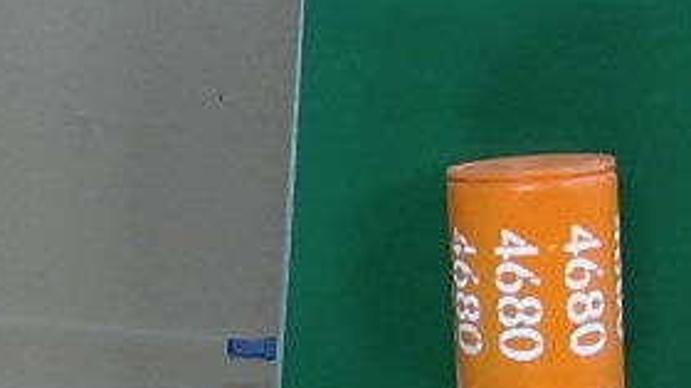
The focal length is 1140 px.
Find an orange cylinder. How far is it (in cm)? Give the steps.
Position in the image: (534, 221)
Opposite edges: (455, 314), (621, 306)
Size in pixels = √((621 − 455)² + (314 − 306)²) = 166 px
True size ≈ 4.6 cm
Distance = focal length × true size / size in pixels = 1140 × 4.6 / 166 = 31.6 cm
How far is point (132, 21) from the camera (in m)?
0.407
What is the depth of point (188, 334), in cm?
42.3
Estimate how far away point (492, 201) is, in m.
0.311
